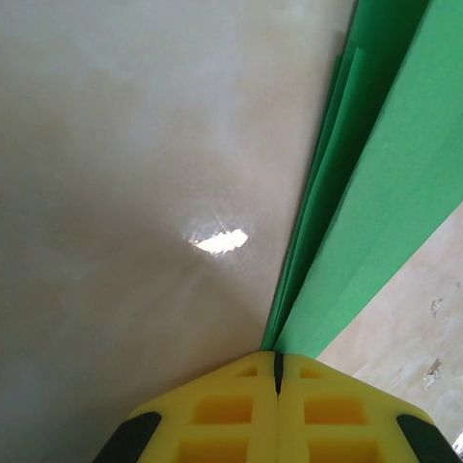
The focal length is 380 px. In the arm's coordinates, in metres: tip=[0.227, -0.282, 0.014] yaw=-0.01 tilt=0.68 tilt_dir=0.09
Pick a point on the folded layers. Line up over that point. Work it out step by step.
Folded layers: at (407, 174)
Going straight down, the gripper lands at: (271, 367)
Gap right in the image: about 0.044 m
Gap up in the image: about 0.043 m
Image right, in the arm's axes = (cos(yaw), sin(yaw)) = (cos(-0.01), sin(-0.01)) = (1.000, -0.010)
Image up, in the arm's axes = (-sin(yaw), cos(yaw)) = (0.010, 1.000)
Move = gap right * image right + gap up * image up = 0.044 * (1.000, -0.010) + 0.043 * (0.010, 1.000) = (0.044, 0.043) m
New position = tip + move = (0.227, -0.282) + (0.044, 0.043) = (0.271, -0.239) m
Distance to move = sqrt(0.044^2 + 0.043^2) = 0.062 m
Lined up before the move (within 0.02 m)? 0.062 >= 0.02, so no
